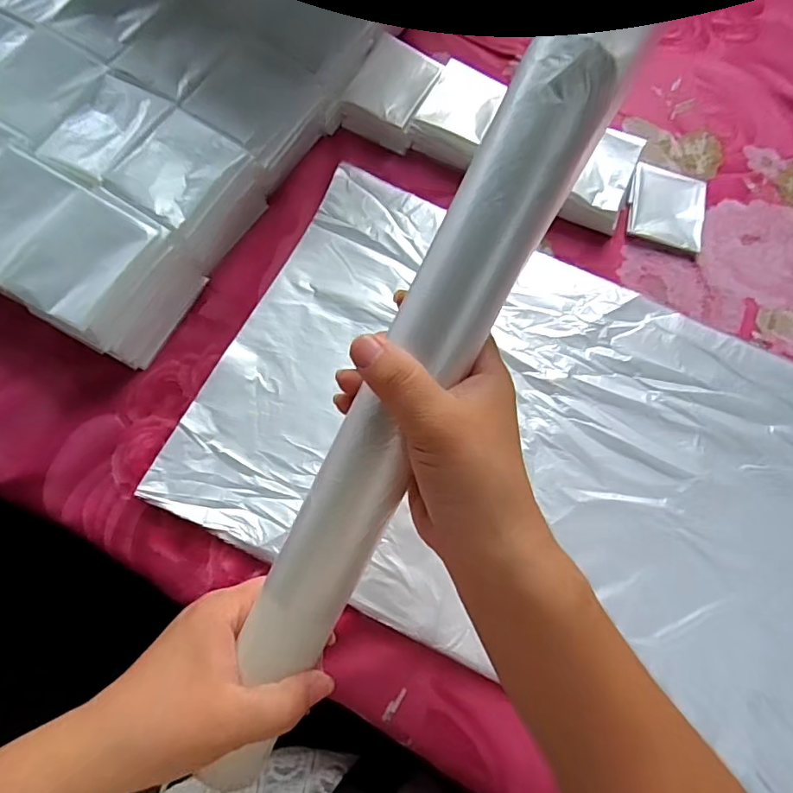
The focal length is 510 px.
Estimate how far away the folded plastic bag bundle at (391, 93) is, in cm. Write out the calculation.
Opposite edges: (413, 47), (368, 140)
Real span ≈ 9.3 cm
Span in pixels = √((413 - 368)² + (140 - 47)²) = 103 px
Distance from the camera = focal length × real span / span in pixels = 510 × 9.3 / 103 = 46.0 cm
